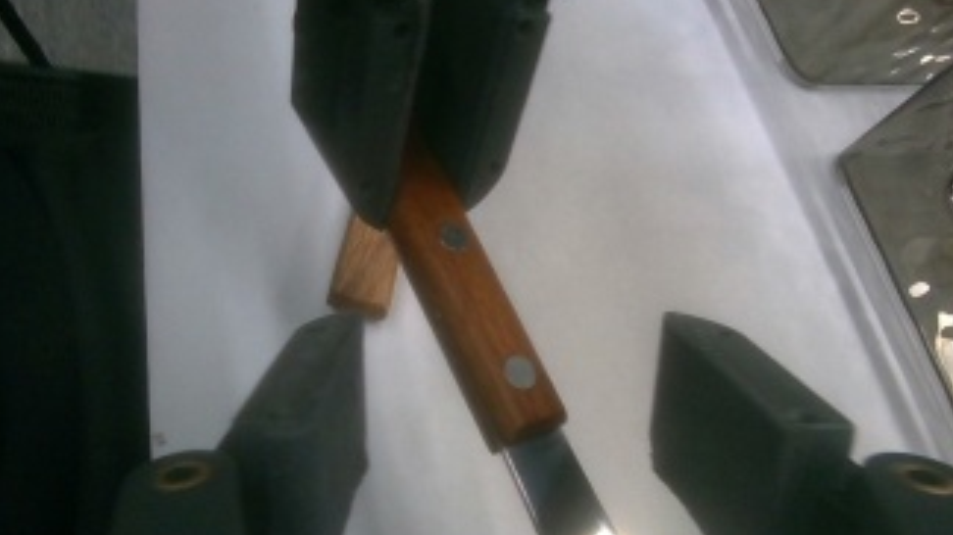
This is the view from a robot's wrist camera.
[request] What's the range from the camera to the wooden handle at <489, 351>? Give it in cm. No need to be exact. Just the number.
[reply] 10
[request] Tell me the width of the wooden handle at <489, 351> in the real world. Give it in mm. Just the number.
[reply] 14
